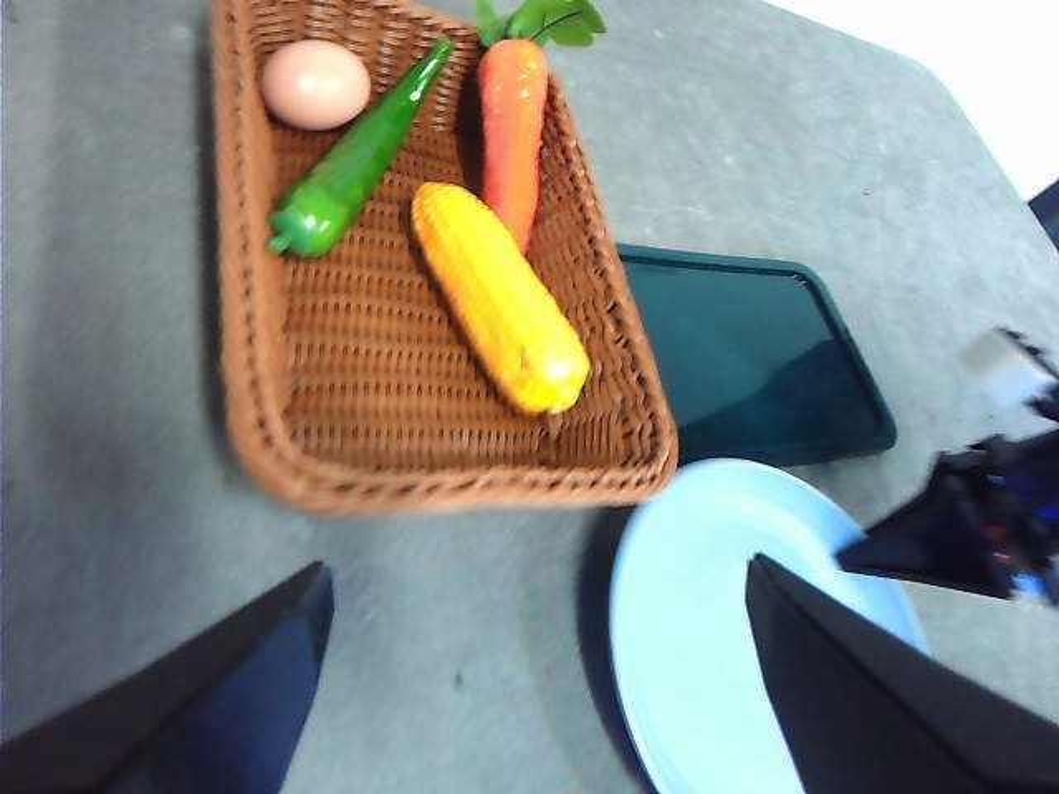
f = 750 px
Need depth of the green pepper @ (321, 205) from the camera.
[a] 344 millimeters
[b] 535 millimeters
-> [a] 344 millimeters
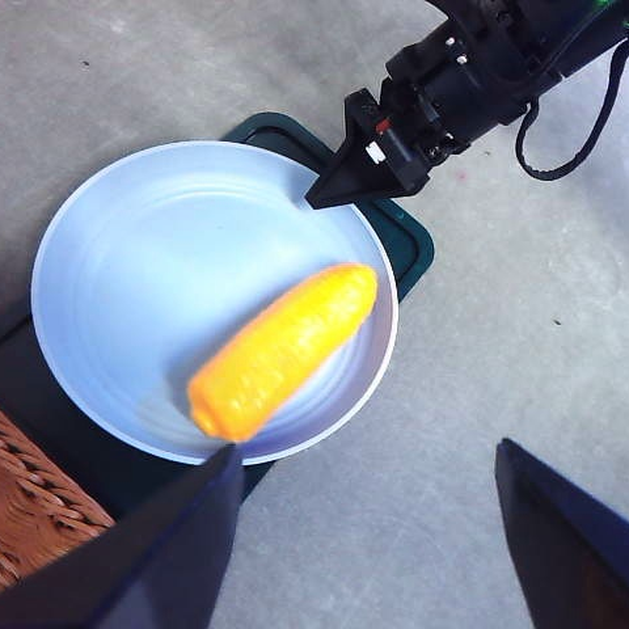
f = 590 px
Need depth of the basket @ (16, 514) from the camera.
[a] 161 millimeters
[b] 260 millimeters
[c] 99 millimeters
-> [b] 260 millimeters
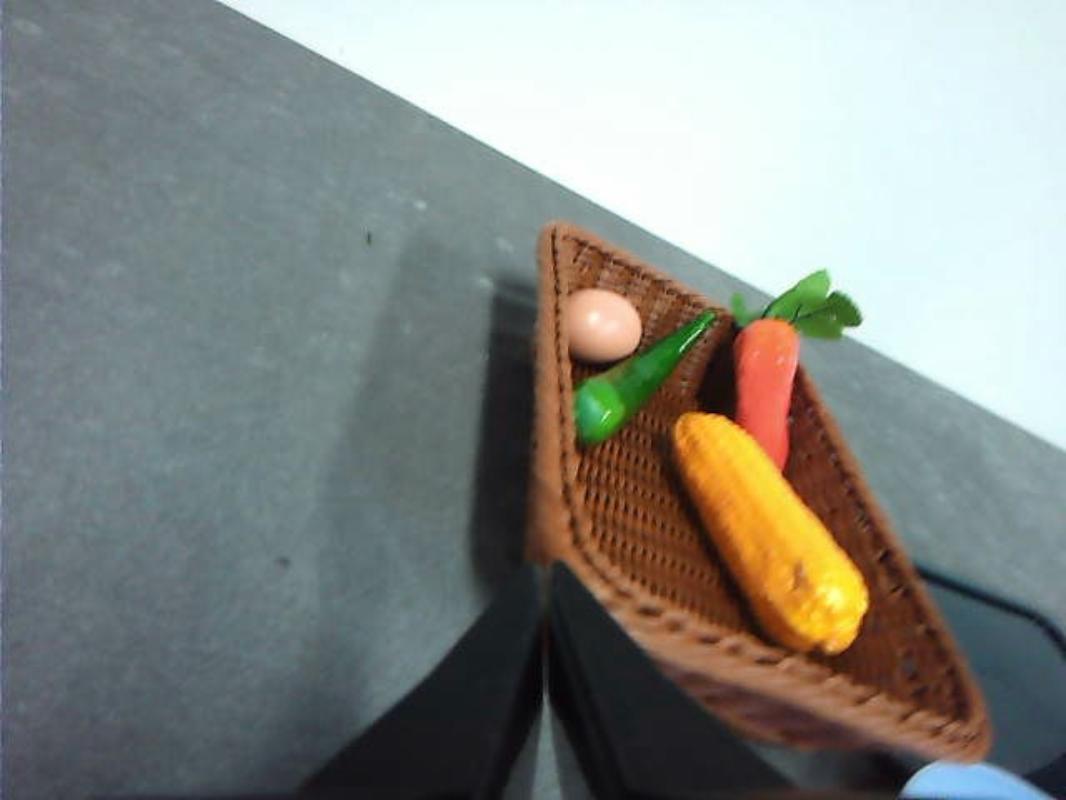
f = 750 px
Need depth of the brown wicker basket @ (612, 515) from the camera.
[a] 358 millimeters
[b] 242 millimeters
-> [a] 358 millimeters
